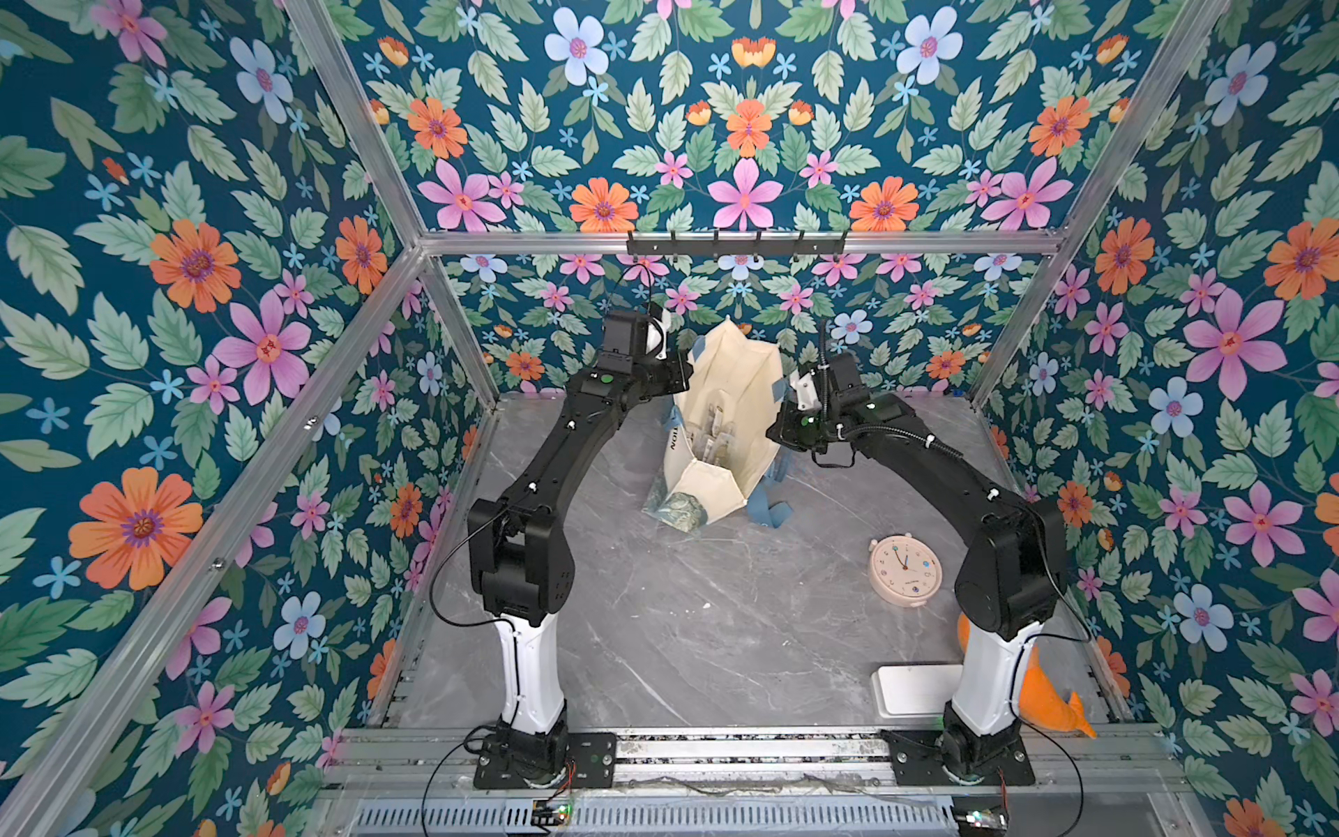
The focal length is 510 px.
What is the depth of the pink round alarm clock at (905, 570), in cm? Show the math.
Opposite edges: (905, 534), (905, 605)
True size: about 13.1 cm
Size in the image = 605 - 534 = 71 px
Distance = focal length * true size / size in the image = 510 * 13.1 / 71 = 94.1 cm
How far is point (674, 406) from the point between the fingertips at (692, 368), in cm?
9.6
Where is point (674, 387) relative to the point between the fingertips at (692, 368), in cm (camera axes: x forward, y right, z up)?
-9.1, -2.6, -4.3
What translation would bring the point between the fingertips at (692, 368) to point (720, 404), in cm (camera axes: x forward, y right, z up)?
21.9, 5.5, -4.7
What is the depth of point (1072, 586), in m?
0.97
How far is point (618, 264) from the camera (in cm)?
99.9
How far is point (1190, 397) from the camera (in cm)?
72.7
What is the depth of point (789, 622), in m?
0.90
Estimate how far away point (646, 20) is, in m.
0.70
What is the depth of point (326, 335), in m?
0.76
